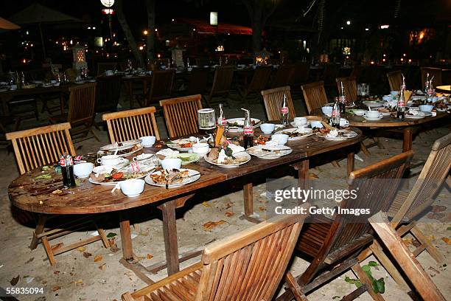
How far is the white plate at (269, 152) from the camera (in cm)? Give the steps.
Edge pixels: (246, 150), (292, 151)
True size ≈ 30.3 cm
Size in the image = √((292 − 246)² + (151 − 150)²) = 46 px
Focal length ≈ 390 px
Depth = focal length × true size ÷ size in the image = 390 × 30.3 ÷ 46 = 256.9 cm
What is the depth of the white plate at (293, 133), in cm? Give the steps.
Edge pixels: (273, 134), (313, 133)
True size ≈ 31.8 cm
Size in the image = √((313 − 273)² + (134 − 133)²) = 40 px
Depth = focal length × true size ÷ size in the image = 390 × 31.8 ÷ 40 = 310.1 cm
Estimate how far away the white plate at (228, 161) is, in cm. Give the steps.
Edge pixels: (205, 161), (251, 157)
True size ≈ 28.7 cm
Size in the image = √((251 − 205)² + (161 − 157)²) = 46 px
Depth = focal length × true size ÷ size in the image = 390 × 28.7 ÷ 46 = 243.3 cm
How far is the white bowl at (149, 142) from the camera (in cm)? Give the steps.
Edge pixels: (140, 139), (156, 139)
True size ≈ 11.9 cm
Size in the image = 156 − 140 = 16 px
Depth = focal length × true size ÷ size in the image = 390 × 11.9 ÷ 16 = 290.1 cm
